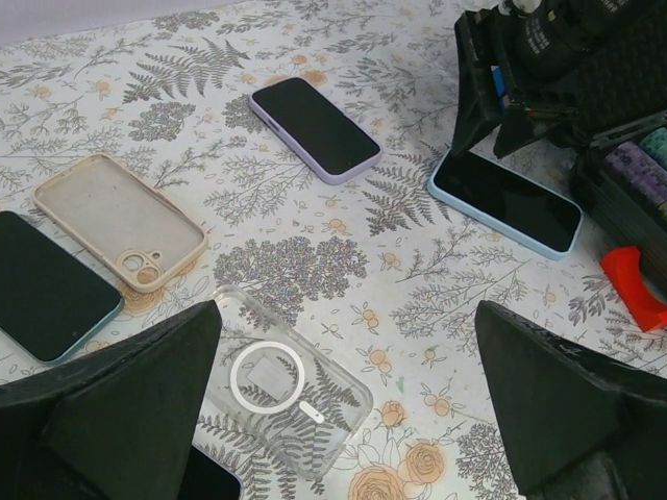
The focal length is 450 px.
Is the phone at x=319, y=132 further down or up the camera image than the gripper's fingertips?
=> up
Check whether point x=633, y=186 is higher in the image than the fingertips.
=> yes
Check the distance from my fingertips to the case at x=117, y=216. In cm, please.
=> ~32 cm
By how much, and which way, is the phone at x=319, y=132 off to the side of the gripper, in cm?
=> 3 cm left
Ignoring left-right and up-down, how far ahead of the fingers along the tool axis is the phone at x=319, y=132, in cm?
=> ~31 cm
